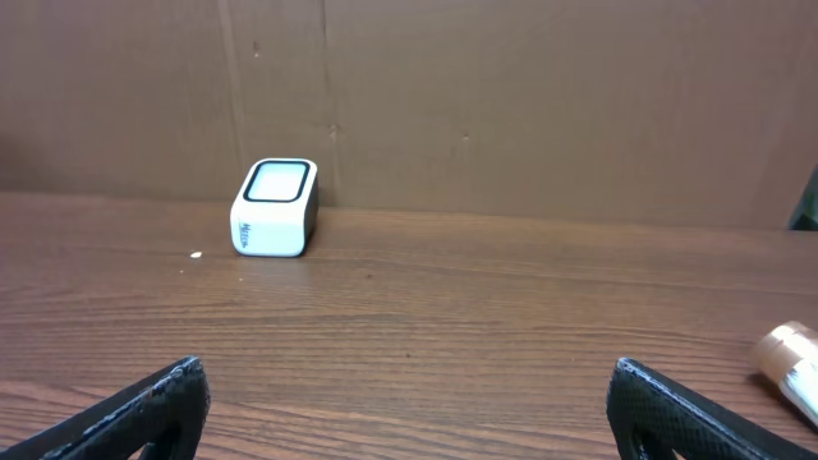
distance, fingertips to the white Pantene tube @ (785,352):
0.365 m
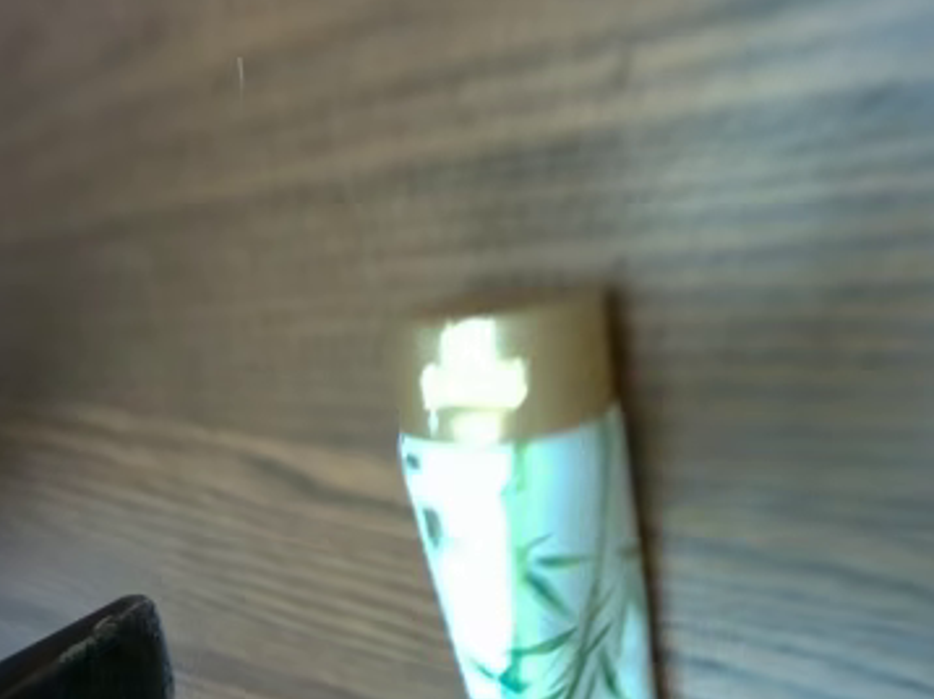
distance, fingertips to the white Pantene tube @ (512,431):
0.079 m
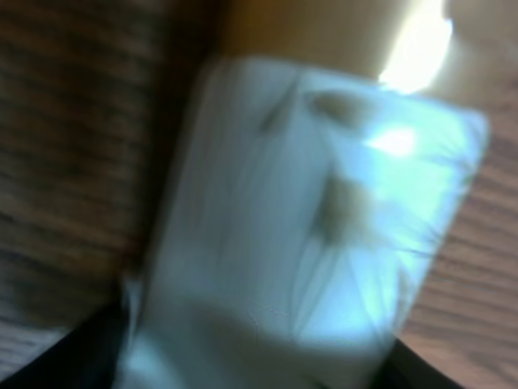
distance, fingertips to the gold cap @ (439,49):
0.097 m
